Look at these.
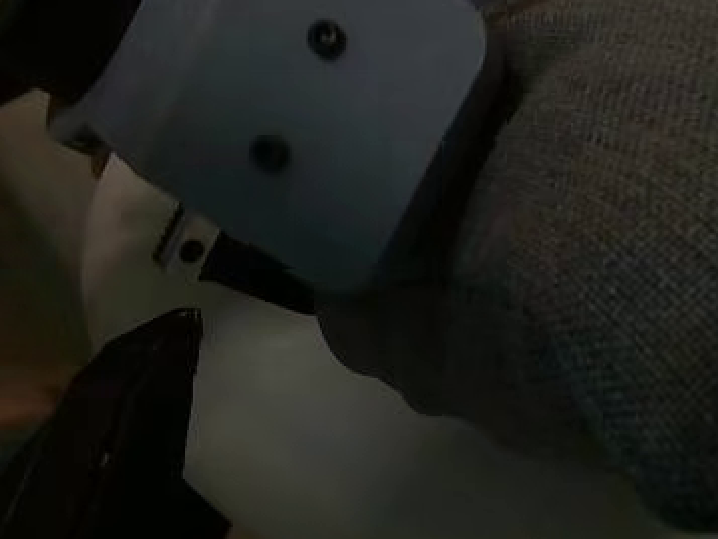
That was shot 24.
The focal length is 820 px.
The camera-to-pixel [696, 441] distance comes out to 7.0 centimetres.
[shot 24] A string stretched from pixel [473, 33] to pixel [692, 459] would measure 6.1 centimetres.
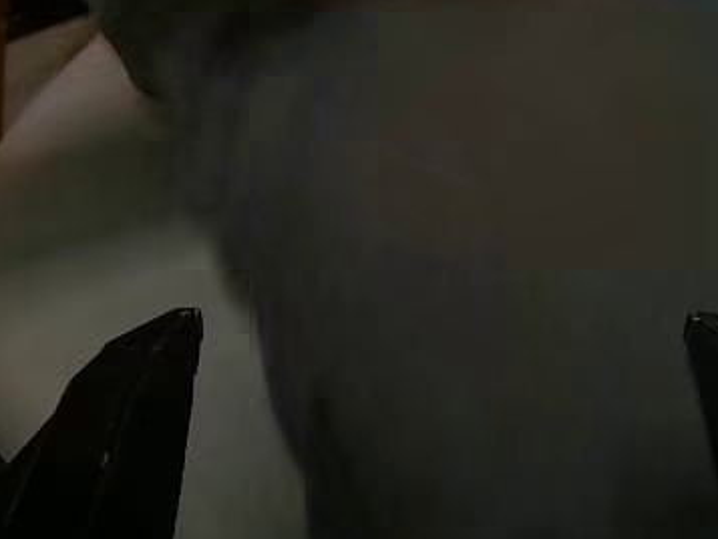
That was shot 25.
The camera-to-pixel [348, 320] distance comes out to 21.7 centimetres.
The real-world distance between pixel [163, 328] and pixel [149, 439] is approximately 1.6 centimetres.
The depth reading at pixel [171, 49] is 28.4 centimetres.
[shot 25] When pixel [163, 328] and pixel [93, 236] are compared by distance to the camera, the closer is pixel [163, 328].
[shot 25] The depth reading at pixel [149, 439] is 8.9 centimetres.
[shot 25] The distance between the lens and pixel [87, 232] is 34.9 centimetres.
